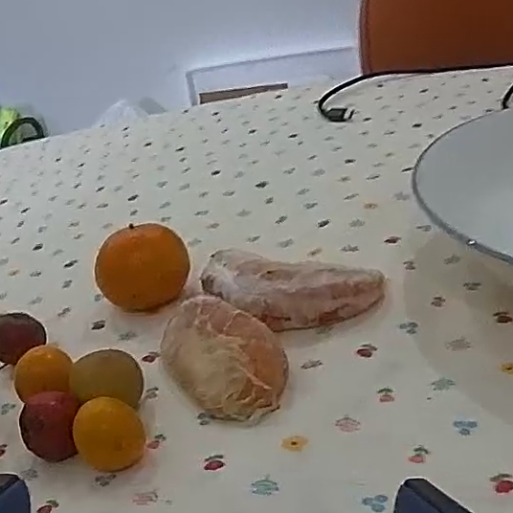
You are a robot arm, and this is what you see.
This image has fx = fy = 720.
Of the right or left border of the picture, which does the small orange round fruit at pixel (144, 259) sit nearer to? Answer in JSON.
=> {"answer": "left"}
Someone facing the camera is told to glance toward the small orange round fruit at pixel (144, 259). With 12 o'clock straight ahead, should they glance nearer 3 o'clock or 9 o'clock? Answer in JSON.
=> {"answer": "3 o'clock"}
